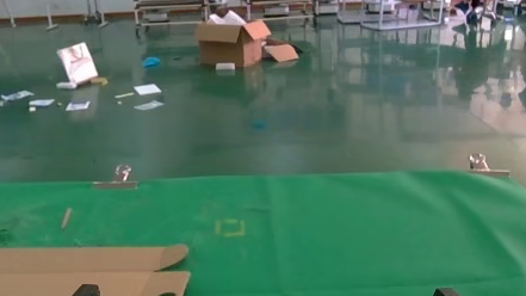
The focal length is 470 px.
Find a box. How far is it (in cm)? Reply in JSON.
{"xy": [234, 44], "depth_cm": 435.1}
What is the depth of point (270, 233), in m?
0.614
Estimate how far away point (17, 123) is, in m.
3.507
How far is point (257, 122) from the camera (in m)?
3.436
